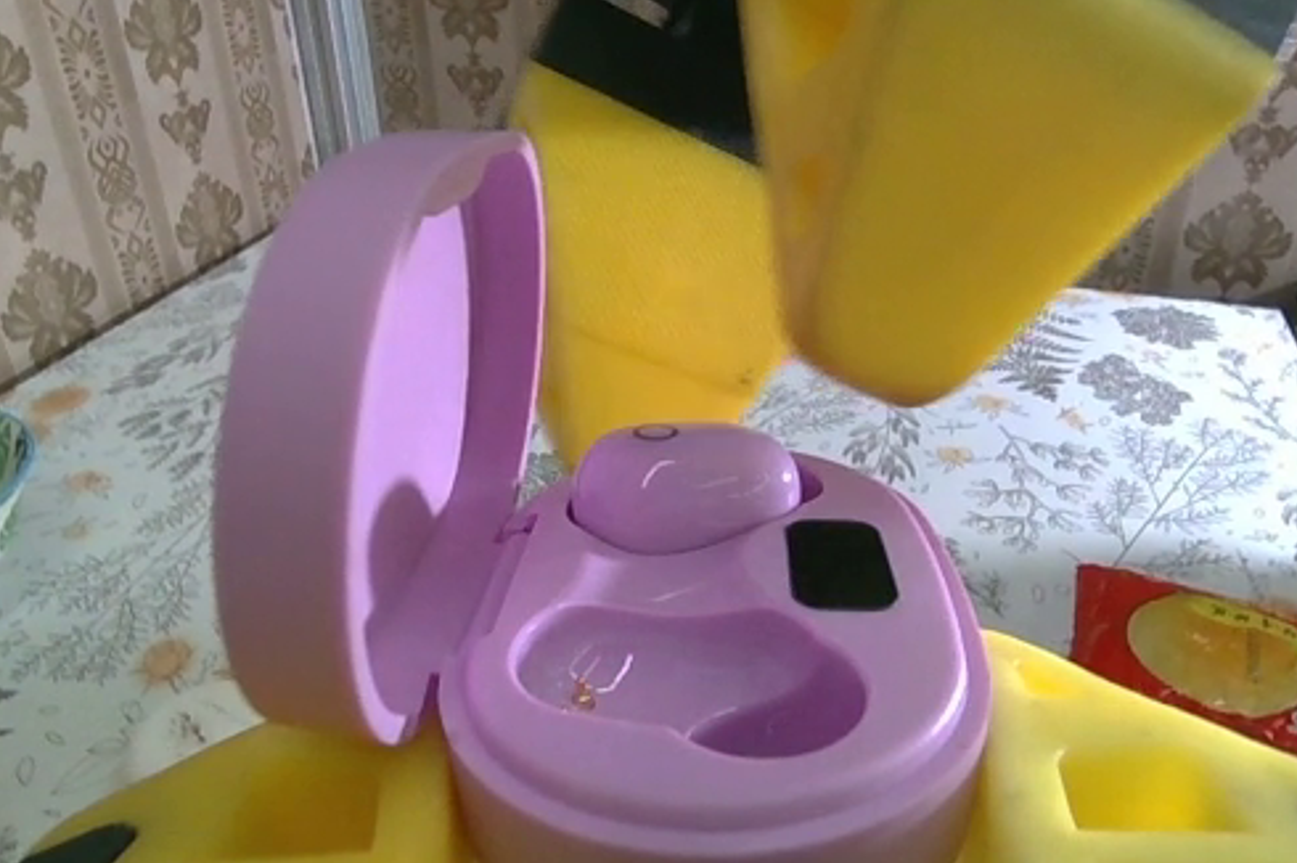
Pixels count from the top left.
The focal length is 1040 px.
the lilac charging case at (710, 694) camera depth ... 7.1cm
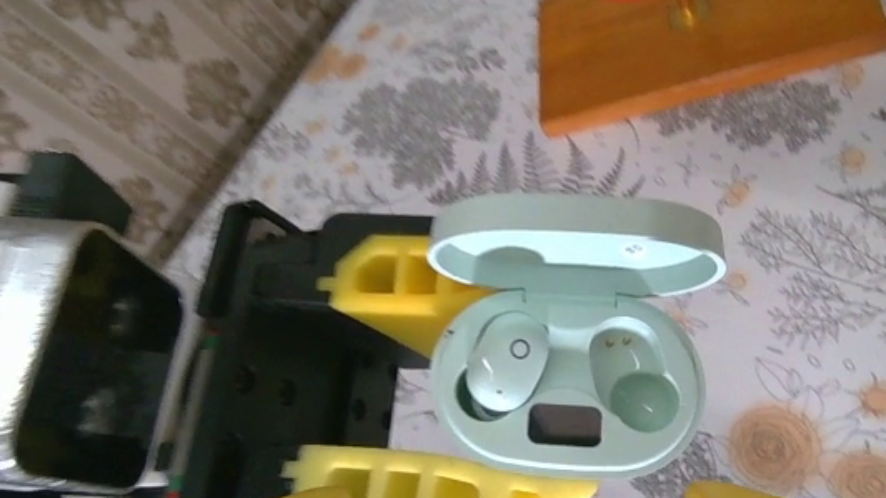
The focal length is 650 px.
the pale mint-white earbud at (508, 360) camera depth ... 14.0cm
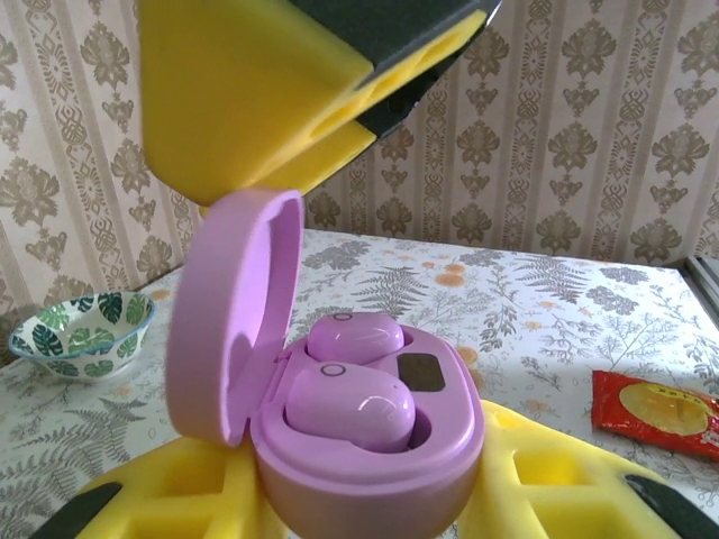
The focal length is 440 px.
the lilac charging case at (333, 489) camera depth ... 5.8cm
